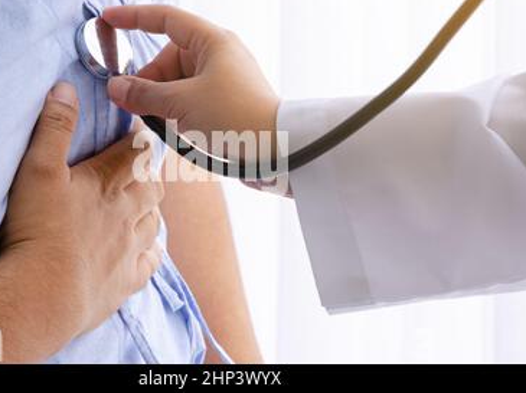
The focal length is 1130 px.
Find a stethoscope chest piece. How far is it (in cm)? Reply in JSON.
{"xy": [104, 49], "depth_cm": 72.2}
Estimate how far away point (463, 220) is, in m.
0.72
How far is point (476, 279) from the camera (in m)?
0.72
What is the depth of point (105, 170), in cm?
74.5
